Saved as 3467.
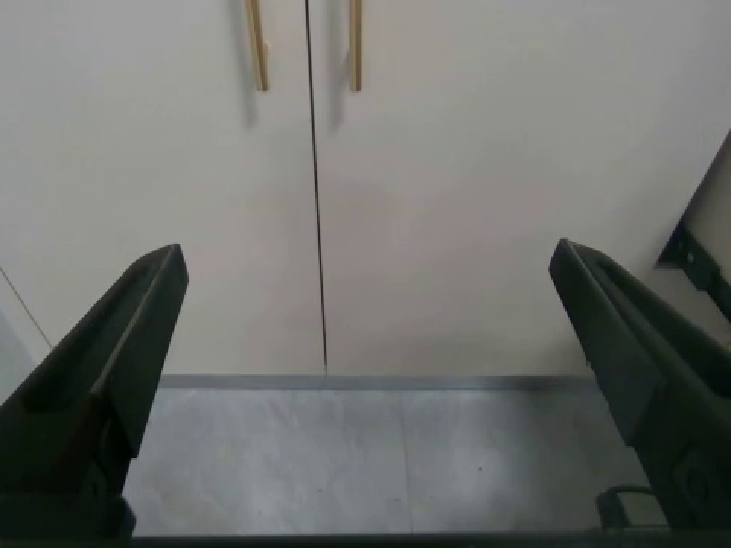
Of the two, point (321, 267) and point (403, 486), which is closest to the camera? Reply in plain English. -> Between point (321, 267) and point (403, 486), the lens is nearest to point (321, 267).
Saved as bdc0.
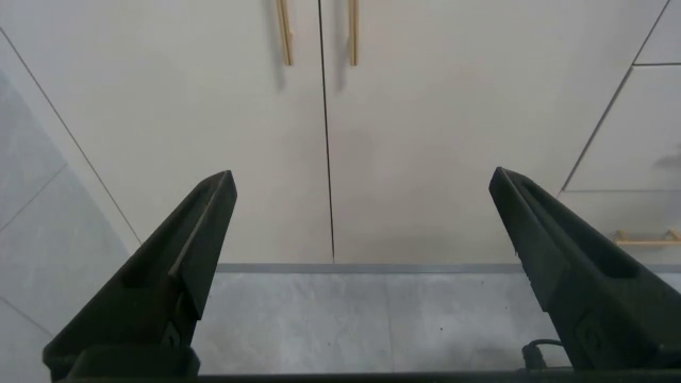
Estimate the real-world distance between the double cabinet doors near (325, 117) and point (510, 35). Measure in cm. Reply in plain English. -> The vector from the double cabinet doors near (325, 117) to point (510, 35) has a length of 24.2 cm.
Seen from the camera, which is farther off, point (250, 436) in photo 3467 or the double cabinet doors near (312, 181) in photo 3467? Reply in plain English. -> Depth comparison of point (250, 436) in photo 3467 and the double cabinet doors near (312, 181) in photo 3467: the farther is point (250, 436) in photo 3467.
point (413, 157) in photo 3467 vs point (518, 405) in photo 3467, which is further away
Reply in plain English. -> Out of point (413, 157) in photo 3467 and point (518, 405) in photo 3467, the one further from the camera is point (518, 405) in photo 3467.
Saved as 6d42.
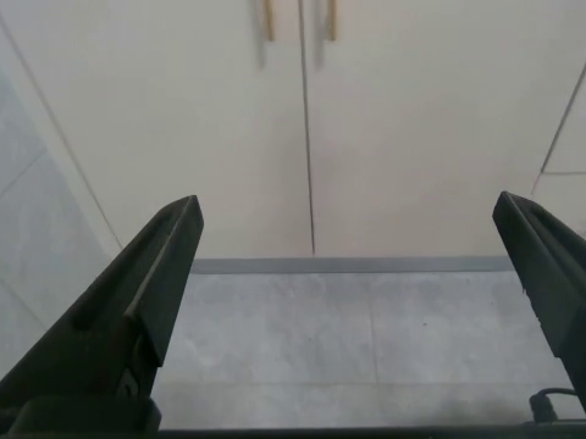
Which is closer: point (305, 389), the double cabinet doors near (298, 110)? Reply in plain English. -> Checking point (305, 389) against the double cabinet doors near (298, 110), the one with less depth is the double cabinet doors near (298, 110).
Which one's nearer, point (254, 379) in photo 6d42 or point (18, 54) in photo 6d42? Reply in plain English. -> The nearer to the camera, of point (254, 379) in photo 6d42 and point (18, 54) in photo 6d42, is point (18, 54) in photo 6d42.
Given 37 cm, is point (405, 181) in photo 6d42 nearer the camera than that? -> Nope.
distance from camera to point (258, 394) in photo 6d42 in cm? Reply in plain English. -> Seen from the camera, point (258, 394) in photo 6d42 lies at a depth of 73.3 cm.
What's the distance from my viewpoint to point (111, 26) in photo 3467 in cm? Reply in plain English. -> Along the camera's viewing axis, point (111, 26) in photo 3467 is 38.0 cm out.
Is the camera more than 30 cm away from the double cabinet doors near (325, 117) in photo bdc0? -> Yep.
